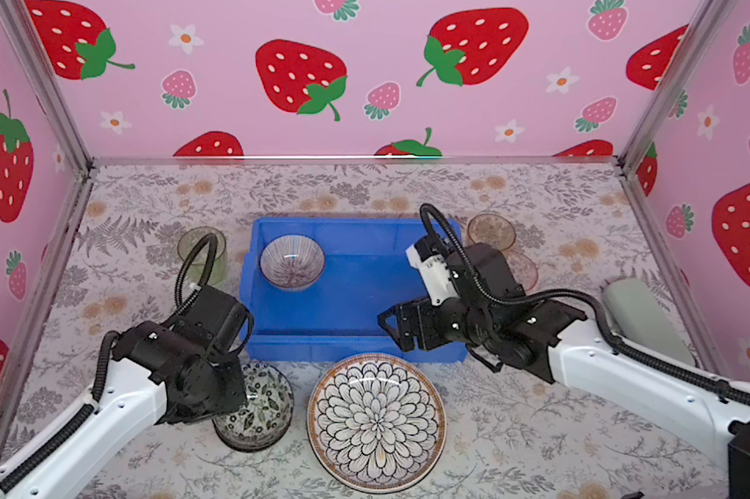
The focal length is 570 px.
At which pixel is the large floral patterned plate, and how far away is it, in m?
(377, 423), 0.867 m
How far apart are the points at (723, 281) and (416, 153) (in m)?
0.616
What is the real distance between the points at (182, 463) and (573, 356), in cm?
58.2
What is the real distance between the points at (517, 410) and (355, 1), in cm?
73.3
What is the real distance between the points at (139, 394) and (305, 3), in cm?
72.8
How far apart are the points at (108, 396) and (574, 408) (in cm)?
71.2
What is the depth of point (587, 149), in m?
1.274
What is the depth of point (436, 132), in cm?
123.4
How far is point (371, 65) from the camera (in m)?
1.107
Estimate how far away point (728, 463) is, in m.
0.445
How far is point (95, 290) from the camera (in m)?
1.043
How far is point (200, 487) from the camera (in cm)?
82.8
